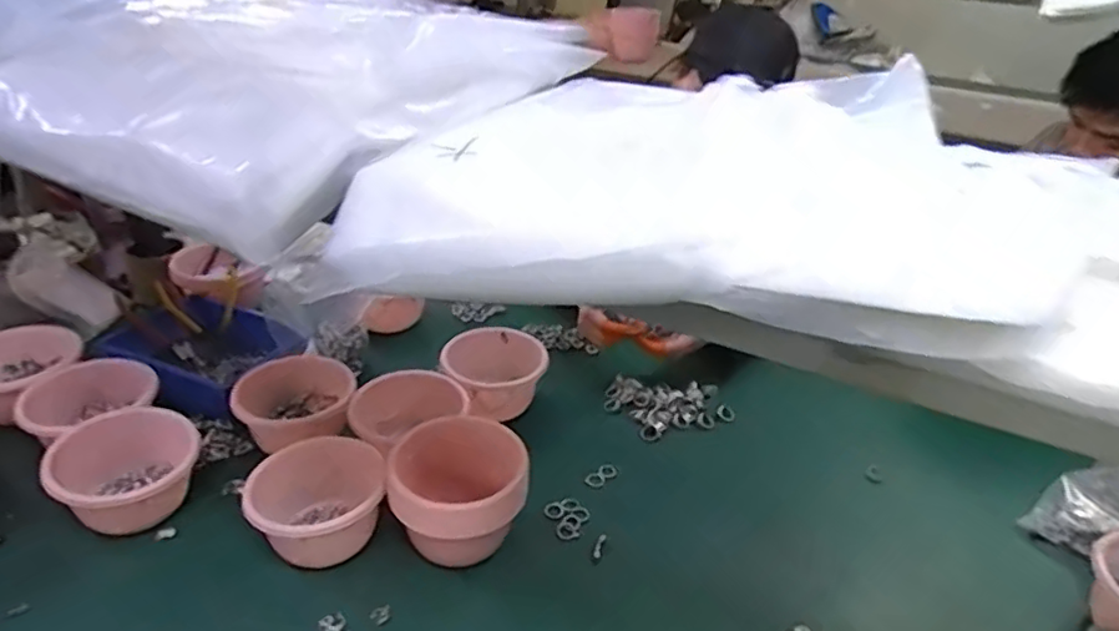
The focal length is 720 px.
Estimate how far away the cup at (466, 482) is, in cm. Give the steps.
Edge pixels: (457, 415), (457, 567)
True size: about 17.2 cm
Apparent size = 567 - 415 = 152 px
Distance = focal length * true size / apparent size = 720 * 17.2 / 152 = 81.5 cm
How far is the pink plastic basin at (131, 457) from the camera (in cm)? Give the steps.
Edge pixels: (38, 472), (192, 472)
True size: about 17.8 cm
Apparent size = 192 - 38 = 154 px
Distance = focal length * true size / apparent size = 720 * 17.8 / 154 = 83.2 cm
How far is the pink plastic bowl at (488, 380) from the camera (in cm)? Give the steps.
Edge pixels: (439, 366), (549, 366)
True size: about 16.0 cm
Apparent size = 549 - 439 = 110 px
Distance = focal length * true size / apparent size = 720 * 16.0 / 110 = 104.7 cm
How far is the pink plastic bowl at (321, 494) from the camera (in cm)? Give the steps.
Edge pixels: (240, 496), (384, 496)
True size: about 16.2 cm
Apparent size = 384 - 240 = 144 px
Distance = focal length * true size / apparent size = 720 * 16.2 / 144 = 81.0 cm
